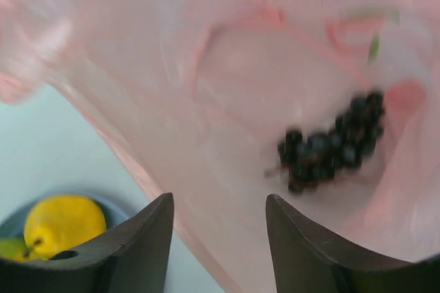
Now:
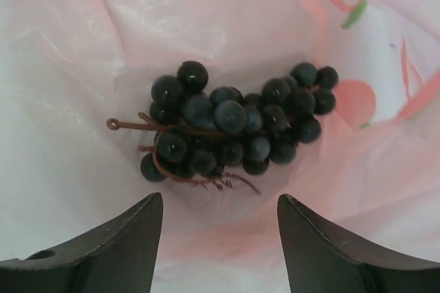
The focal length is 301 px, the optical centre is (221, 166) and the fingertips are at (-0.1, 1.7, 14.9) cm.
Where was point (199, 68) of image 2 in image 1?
[295, 131]
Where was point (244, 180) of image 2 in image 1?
[351, 176]
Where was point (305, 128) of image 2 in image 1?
[372, 131]
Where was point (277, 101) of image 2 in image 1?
[346, 127]
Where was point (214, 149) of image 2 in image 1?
[322, 165]
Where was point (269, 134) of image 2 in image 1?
[352, 143]
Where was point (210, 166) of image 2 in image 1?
[324, 175]
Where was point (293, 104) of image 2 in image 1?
[359, 122]
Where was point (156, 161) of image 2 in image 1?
[295, 183]
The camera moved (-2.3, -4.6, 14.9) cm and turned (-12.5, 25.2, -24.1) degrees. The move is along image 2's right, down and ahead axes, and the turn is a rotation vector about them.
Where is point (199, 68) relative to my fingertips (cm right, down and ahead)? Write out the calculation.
Same point in image 1: (295, 131)
Lens distortion: small, but the parallax is too slight for a reliable depth
Depth by eye ≈ 17.5 cm
Right of the camera = (x - centre x) * depth / focal length = (199 - 221) * 17.5 / 301 = -1.3 cm
Down from the camera = (y - centre y) * depth / focal length = (68 - 166) * 17.5 / 301 = -5.7 cm
Offset = (right, down, depth) - fingertips = (-1.3, -5.7, 17.5) - (-0.1, 1.7, 14.9) = (-1.2, -7.4, 2.6) cm
Would closing now pinch that exact spot? no
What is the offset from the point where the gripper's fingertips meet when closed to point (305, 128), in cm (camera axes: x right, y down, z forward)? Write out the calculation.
Same point in image 1: (372, 131)
Lens distortion: small
Corrected for the turn = (372, 131) rotated by (12.5, -25.2, 24.1) degrees = (248, 105)
Parallax in x = 248 - 305 = -57 px
Pixels from centre = 248 - 221 = 27 px
Depth = (focal length * move right - pixels from centre * move ahead) / parallax = (301 * (-2.3) - 27 * 14.9) / (-57) = (-692.3 - 402.3) / (-57) = -1094.6 / (-57) = 19.2 cm
Right of the camera = (x - centre x) * depth / focal length = (305 - 221) * 19.2 / 301 = 5.4 cm
Down from the camera = (y - centre y) * depth / focal length = (128 - 166) * 19.2 / 301 = -2.4 cm
Offset = (right, down, depth) - fingertips = (5.4, -2.4, 19.2) - (-0.1, 1.7, 14.9) = (5.5, -4.1, 4.3) cm
Would closing now pinch that exact spot? no
